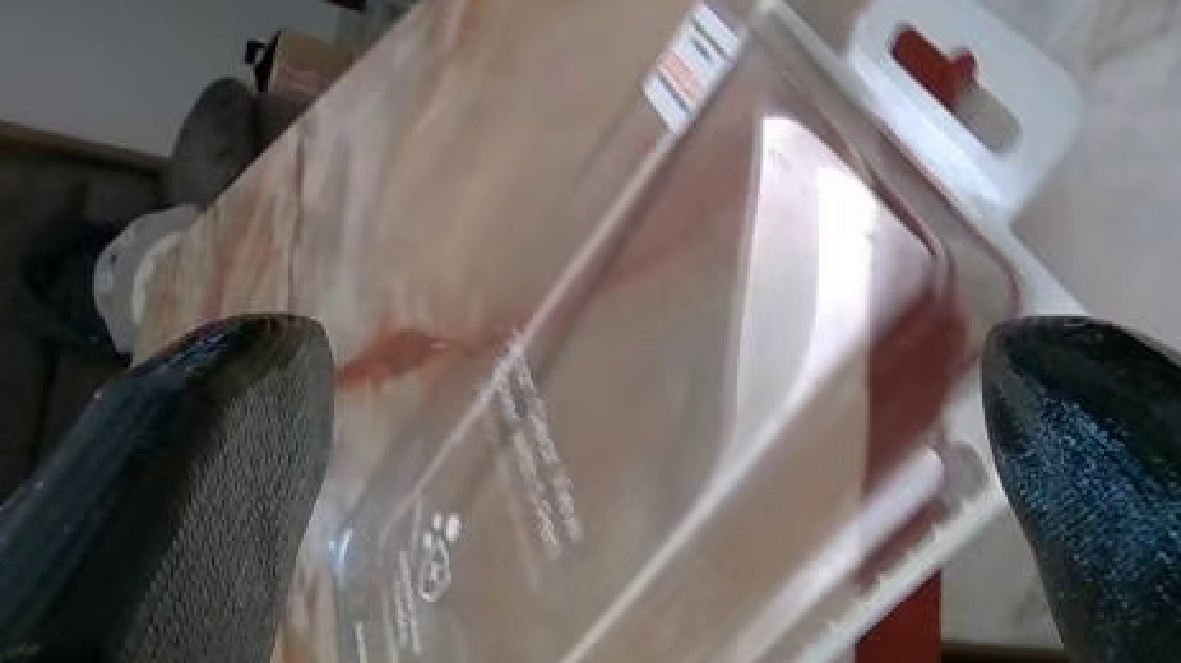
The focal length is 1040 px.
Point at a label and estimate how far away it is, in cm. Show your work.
Position in the image: (702, 52)
Opposite edges: (656, 110), (723, 21)
Size in the image = sqrt((723 - 656)^2 + (110 - 21)^2) = 111 px
Actual size: about 2.4 cm
Distance = focal length * actual size / size in the image = 1040 * 2.4 / 111 = 22.5 cm
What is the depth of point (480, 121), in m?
0.312
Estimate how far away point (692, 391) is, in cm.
18.8
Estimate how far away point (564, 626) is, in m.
0.207
